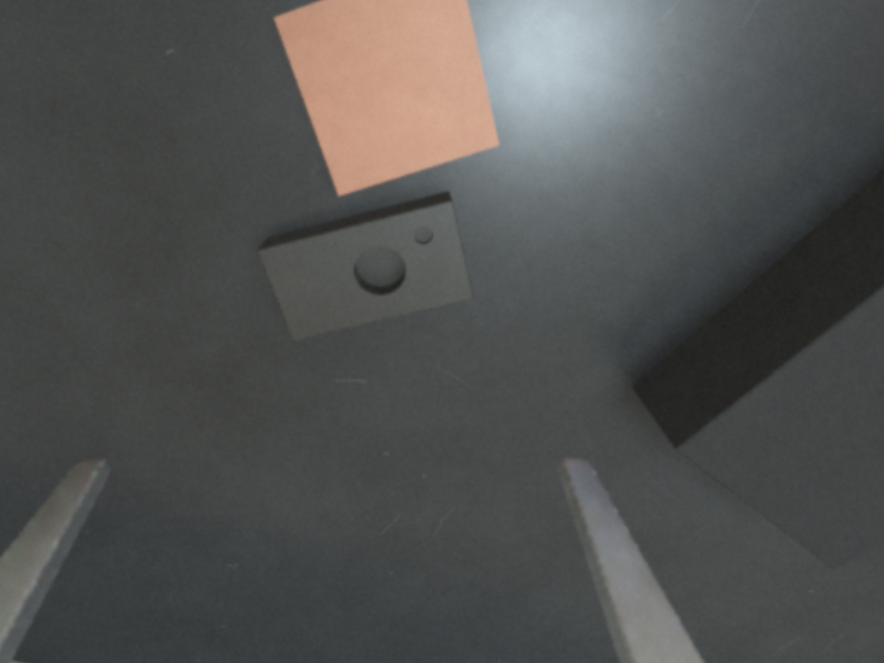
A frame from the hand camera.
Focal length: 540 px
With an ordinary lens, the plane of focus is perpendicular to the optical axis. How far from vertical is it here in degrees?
62
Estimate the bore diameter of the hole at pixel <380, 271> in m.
0.025
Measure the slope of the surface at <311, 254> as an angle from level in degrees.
0
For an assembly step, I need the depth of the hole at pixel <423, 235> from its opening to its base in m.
0.004
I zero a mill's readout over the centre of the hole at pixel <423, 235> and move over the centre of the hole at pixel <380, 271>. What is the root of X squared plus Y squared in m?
0.027
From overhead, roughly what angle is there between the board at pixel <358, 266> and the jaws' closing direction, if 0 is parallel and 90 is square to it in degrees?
15
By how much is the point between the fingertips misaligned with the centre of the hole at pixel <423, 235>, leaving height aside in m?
0.024
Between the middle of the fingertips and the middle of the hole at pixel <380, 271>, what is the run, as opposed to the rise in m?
0.019
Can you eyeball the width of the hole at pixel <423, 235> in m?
0.009
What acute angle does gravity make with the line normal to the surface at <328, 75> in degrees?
0
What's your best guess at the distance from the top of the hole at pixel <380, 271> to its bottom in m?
0.011
